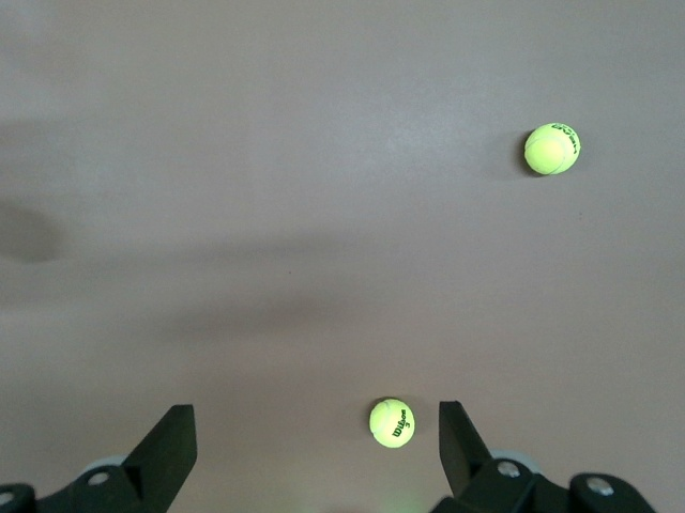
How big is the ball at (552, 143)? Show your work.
Real span ~ 6.4 cm
Opposite edges: (552, 123), (552, 173)
Span in pixels = 173 - 123 = 50 px
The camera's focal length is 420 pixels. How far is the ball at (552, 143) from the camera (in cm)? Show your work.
Distance = focal length * real span / span in pixels = 420 * 6.4 / 50 = 53.8 cm
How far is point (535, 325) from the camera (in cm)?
63.3
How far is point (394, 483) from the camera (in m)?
0.693
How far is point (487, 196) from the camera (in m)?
0.595
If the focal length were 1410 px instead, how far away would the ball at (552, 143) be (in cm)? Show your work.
Distance = focal length * real span / span in pixels = 1410 * 6.4 / 50 = 180.5 cm
